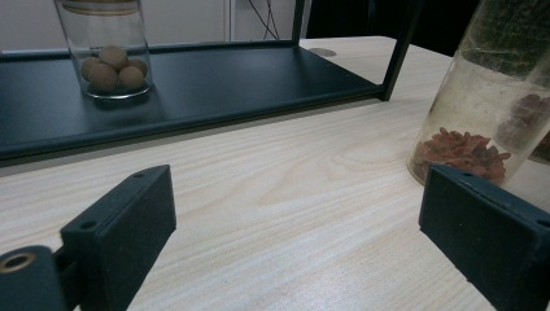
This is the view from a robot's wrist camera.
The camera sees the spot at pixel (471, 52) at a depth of 0.162 meters.
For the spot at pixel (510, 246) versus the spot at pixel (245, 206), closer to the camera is the spot at pixel (510, 246).
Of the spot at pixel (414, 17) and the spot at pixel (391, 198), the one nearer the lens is the spot at pixel (391, 198).
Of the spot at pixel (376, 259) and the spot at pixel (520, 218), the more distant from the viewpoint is the spot at pixel (376, 259).
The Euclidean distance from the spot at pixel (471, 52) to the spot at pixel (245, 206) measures 0.161 meters.
